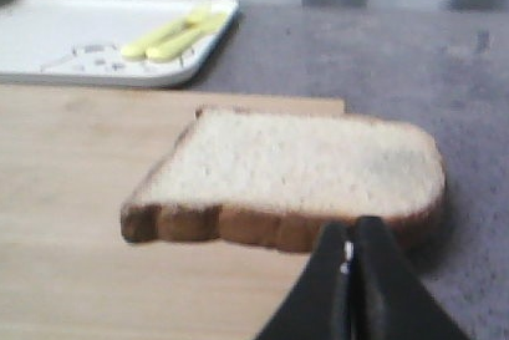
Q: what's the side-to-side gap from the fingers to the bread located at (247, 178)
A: Left: 5.0 cm
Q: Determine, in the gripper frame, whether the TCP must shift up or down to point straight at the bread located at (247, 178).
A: Down
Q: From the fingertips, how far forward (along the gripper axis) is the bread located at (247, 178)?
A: 15.0 cm
